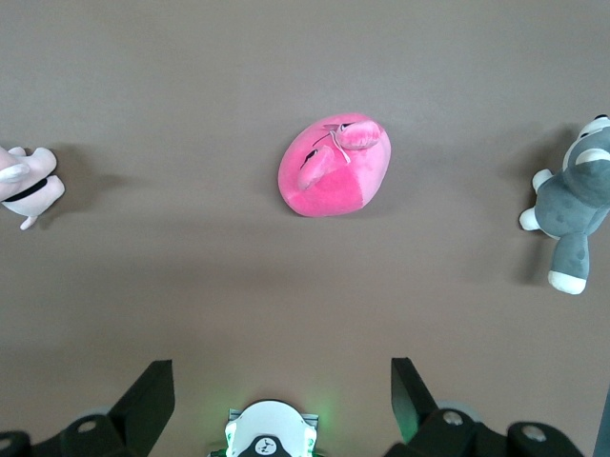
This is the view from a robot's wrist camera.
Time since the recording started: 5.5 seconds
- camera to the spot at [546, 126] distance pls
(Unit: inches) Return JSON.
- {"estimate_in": 25.1}
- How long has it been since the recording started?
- It has been 5.5 seconds since the recording started.
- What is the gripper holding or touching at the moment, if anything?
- Nothing
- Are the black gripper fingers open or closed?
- Open
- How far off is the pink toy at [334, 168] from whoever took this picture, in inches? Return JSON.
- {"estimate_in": 20.1}
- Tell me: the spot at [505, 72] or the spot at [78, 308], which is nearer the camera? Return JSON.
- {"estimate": "spot at [505, 72]"}
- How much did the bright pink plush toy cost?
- Can't tell from the photo
